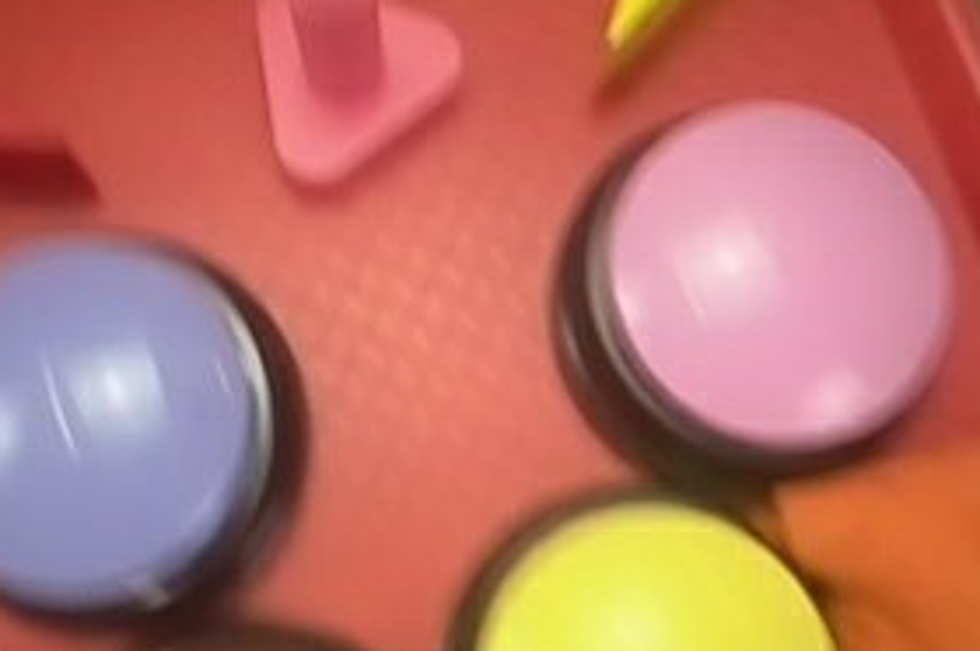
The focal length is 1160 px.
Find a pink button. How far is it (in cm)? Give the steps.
Location: (775, 246)
Opposite edges: (663, 393), (894, 162)
Span in pixels = sqrt((894 - 663)^2 + (393 - 162)^2) = 327 px
Actual span: about 8.0 cm
Distance = focal length * actual span / span in pixels = 1160 * 8.0 / 327 = 28.4 cm
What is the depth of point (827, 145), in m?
0.273
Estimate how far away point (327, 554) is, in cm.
29.6
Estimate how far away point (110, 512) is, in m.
0.268
